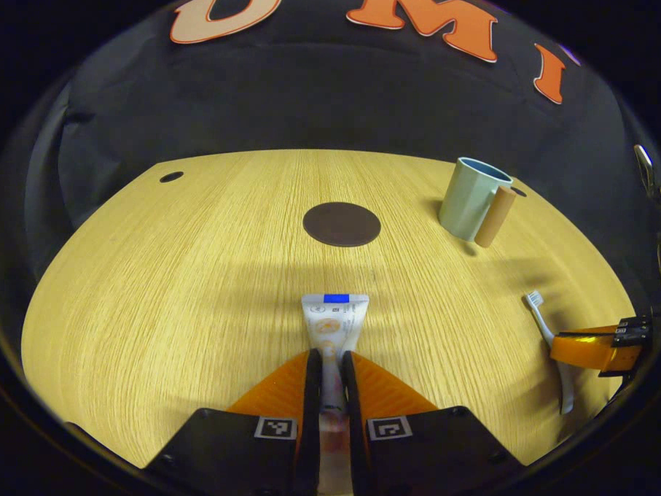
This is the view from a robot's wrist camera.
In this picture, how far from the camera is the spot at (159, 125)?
It's roughly 0.400 meters from the lens.
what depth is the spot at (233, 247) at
The camera is 0.254 meters from the spot at (233, 247).
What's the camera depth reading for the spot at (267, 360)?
It's 0.155 meters away.
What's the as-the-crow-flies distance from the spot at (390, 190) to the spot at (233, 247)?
I'd say 0.278 meters.
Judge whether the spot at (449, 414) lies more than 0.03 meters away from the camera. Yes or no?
Yes
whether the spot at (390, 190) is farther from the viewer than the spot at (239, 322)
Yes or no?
Yes
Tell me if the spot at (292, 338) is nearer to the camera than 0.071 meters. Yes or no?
No
